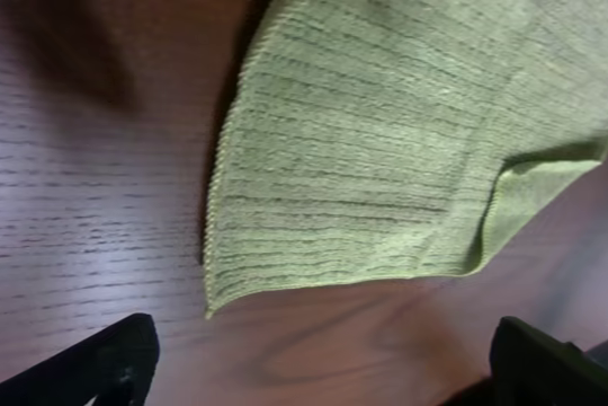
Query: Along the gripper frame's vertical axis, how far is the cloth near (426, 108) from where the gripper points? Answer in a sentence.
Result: The gripper's vertical error to the cloth near (426, 108), expressed in its own frame, is 33 millimetres up.
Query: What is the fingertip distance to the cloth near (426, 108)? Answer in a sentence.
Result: Measured at the fingertips, my distance to the cloth near (426, 108) is 135 millimetres.
